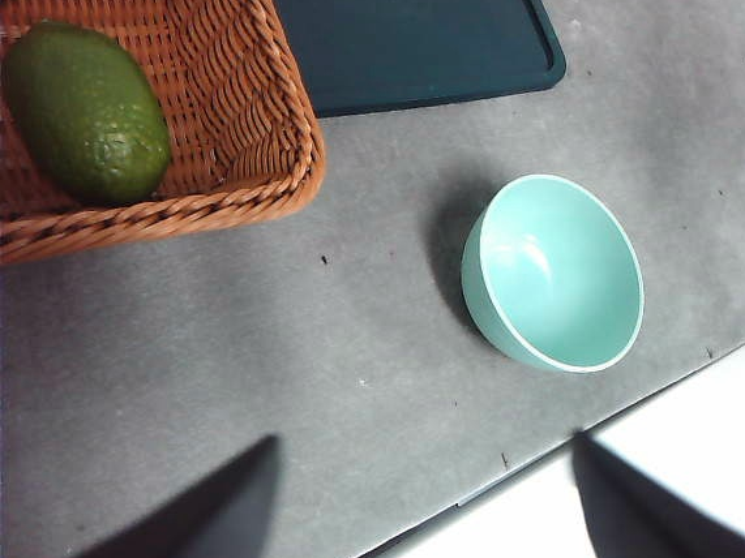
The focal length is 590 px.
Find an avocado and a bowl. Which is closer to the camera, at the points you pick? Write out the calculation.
Avocado: at (85, 108), depth ~ 23.3 cm
Bowl: at (552, 282), depth ~ 40.1 cm
Compare the depths: 23.3 < 40.1
Closer to the camera: avocado
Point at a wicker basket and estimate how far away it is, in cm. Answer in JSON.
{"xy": [213, 54], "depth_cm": 30.1}
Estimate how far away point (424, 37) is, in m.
0.416
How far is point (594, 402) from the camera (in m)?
0.402
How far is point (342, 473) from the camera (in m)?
0.306
